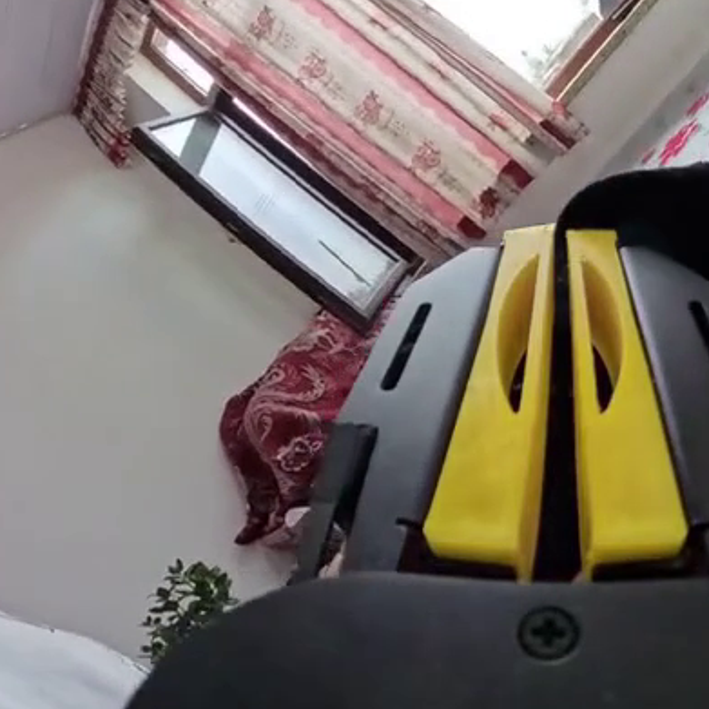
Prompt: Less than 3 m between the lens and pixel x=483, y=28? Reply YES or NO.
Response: YES

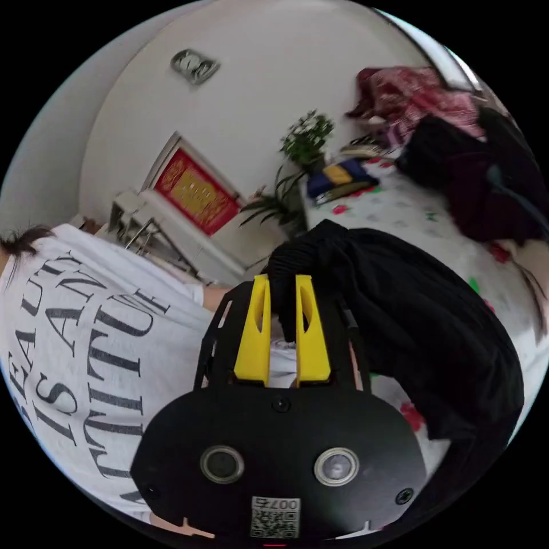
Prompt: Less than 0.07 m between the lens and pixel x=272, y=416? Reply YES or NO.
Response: YES

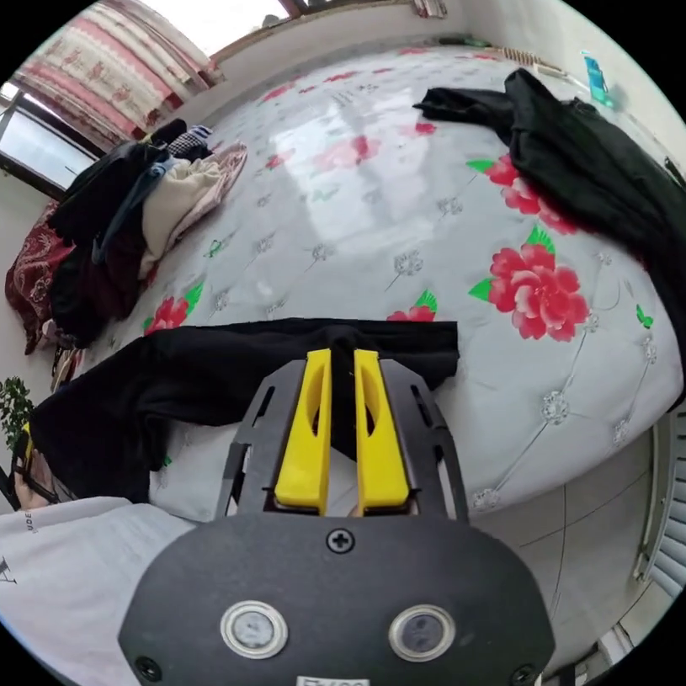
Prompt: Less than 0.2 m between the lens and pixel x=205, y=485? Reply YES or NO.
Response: NO

